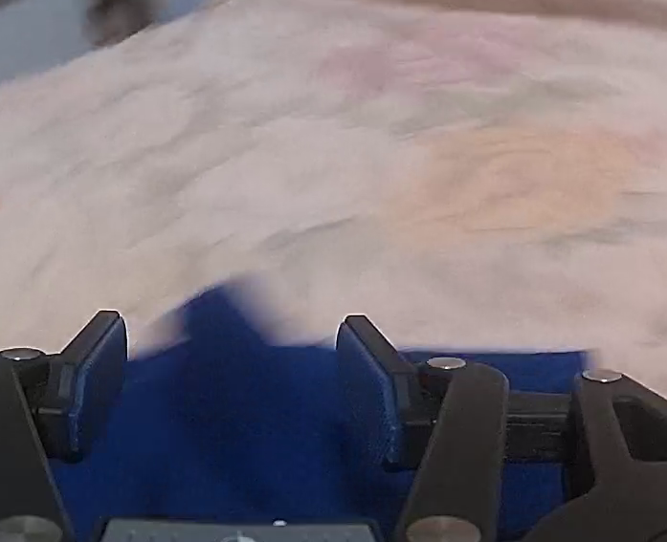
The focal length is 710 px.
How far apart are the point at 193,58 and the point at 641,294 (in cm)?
35.3

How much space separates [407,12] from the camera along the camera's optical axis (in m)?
0.426

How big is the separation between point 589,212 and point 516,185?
0.114ft

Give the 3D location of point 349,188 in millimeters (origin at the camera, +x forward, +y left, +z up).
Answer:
(311, -7, 36)

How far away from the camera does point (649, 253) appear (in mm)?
236

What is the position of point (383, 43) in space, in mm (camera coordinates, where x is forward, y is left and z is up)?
(410, -32, 134)

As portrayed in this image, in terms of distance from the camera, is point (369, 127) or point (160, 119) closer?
point (369, 127)

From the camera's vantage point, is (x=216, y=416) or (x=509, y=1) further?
(x=509, y=1)

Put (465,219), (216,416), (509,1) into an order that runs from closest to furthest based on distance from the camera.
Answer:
(216,416) < (465,219) < (509,1)

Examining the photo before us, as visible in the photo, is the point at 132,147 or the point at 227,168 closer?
the point at 227,168

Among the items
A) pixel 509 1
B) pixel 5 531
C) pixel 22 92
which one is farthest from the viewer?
pixel 22 92

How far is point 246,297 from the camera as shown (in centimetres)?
27.4

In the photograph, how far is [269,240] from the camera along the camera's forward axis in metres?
0.299

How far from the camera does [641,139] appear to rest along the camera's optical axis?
279 millimetres

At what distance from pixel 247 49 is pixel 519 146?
0.229m

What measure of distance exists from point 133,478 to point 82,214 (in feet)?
0.590

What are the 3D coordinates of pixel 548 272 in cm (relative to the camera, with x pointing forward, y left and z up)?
(24.4, -7.6, -0.2)

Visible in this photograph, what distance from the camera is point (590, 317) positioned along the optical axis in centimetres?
22.5

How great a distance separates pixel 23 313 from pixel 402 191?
177 mm

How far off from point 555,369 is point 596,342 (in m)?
0.029

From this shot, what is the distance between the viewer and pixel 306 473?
0.200 m

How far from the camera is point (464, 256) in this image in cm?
26.1

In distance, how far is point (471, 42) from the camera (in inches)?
14.92
